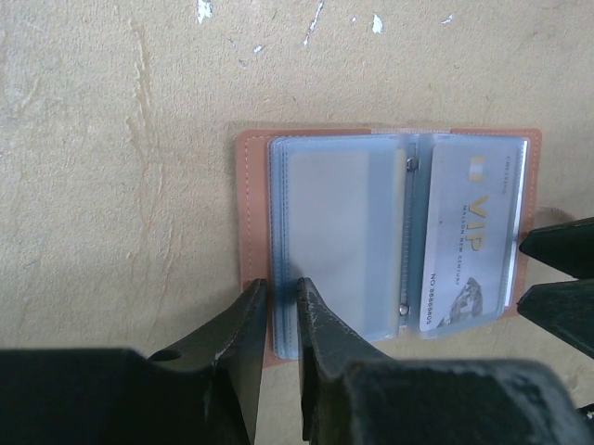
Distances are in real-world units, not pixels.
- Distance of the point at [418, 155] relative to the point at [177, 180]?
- approx. 101 millimeters
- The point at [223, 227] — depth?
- approx. 145 millimeters
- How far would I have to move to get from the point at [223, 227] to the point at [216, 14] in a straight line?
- approx. 79 millimeters
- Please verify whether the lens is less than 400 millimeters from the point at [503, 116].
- yes
